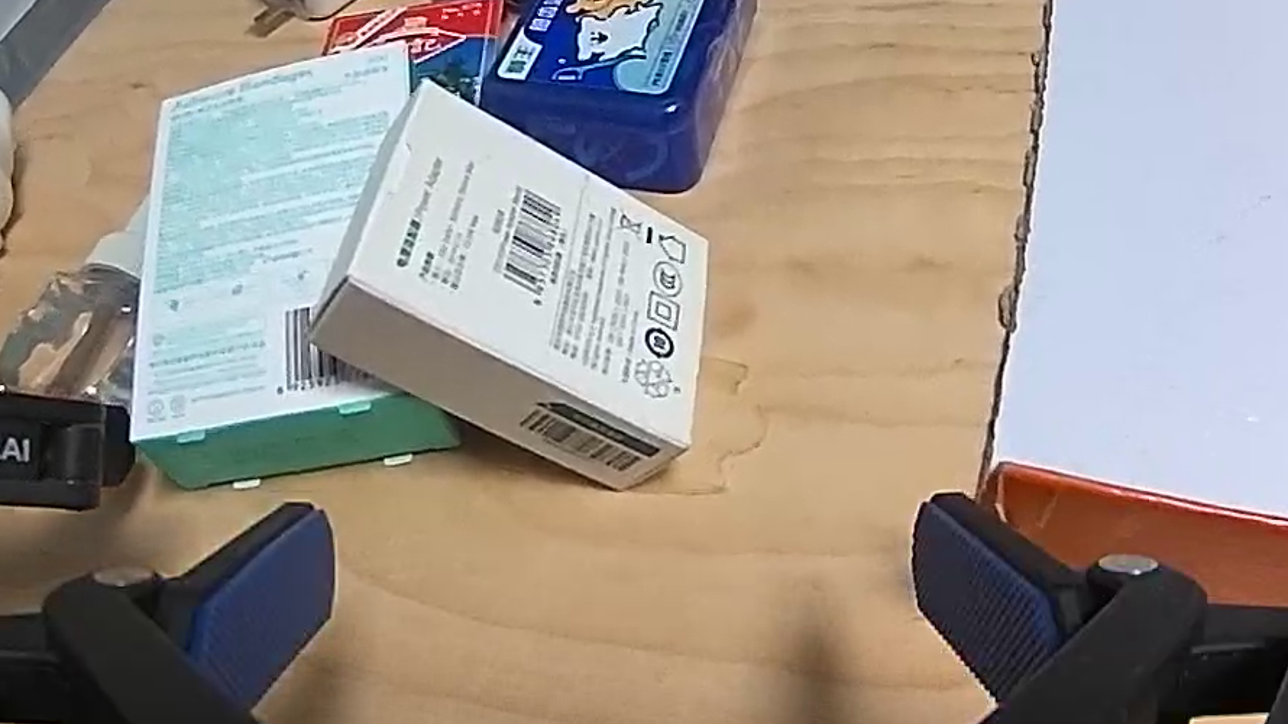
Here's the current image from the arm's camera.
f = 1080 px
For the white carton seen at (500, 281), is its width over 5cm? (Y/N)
Y
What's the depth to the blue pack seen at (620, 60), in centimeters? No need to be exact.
29cm
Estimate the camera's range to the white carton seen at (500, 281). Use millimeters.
210mm
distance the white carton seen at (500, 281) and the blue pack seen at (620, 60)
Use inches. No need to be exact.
4in
